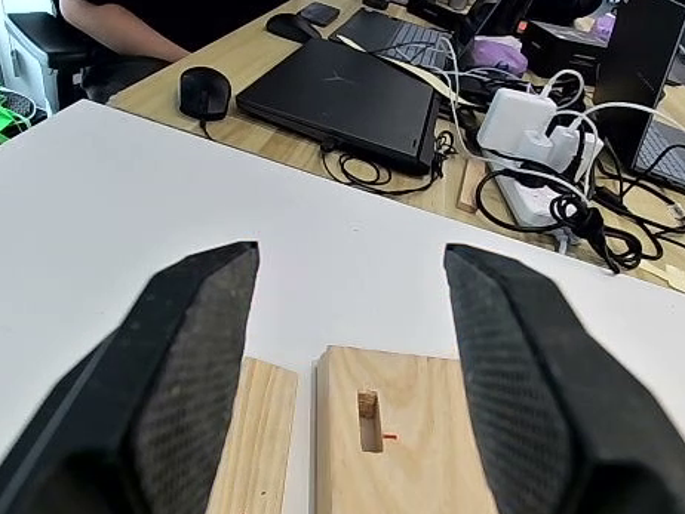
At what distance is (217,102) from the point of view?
1.727 ft

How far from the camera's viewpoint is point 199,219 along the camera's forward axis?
1.284ft

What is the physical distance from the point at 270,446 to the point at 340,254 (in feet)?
0.630

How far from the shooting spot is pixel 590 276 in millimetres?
468

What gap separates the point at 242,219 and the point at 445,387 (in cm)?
22.6

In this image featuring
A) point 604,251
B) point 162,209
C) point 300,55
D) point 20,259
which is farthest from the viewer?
point 300,55

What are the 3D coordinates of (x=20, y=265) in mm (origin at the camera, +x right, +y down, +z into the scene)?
(-220, 6, 315)

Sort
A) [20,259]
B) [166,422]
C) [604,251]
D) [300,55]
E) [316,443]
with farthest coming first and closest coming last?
[300,55] > [604,251] > [20,259] > [316,443] > [166,422]

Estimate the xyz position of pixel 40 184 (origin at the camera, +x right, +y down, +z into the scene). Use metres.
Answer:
(-0.248, -0.060, 0.377)

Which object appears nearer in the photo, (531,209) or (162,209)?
(162,209)

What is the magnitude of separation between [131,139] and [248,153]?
0.114 m

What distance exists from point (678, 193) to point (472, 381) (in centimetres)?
82.4

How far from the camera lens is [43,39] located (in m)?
0.848

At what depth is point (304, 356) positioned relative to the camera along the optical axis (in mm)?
315

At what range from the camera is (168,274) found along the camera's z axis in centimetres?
7.7

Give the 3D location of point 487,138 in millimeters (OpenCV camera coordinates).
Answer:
(194, -159, 593)

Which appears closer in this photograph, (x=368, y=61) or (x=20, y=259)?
(x=20, y=259)

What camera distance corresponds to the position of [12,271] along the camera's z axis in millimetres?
311

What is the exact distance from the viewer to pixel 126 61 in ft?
2.831

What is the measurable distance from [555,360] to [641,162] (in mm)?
844

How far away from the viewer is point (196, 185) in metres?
0.423

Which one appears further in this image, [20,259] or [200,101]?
[200,101]
